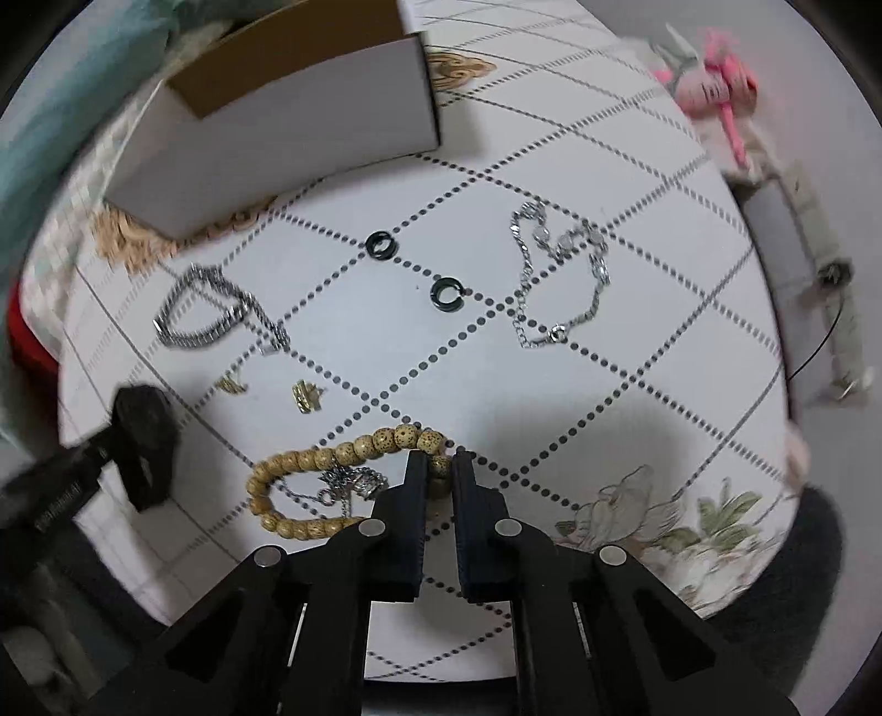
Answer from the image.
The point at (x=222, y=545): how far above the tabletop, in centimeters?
0.0 cm
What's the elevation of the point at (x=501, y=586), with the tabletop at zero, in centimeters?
6.9 cm
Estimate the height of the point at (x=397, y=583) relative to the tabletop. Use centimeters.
7.2 cm
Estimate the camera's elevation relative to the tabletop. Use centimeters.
13.8 cm
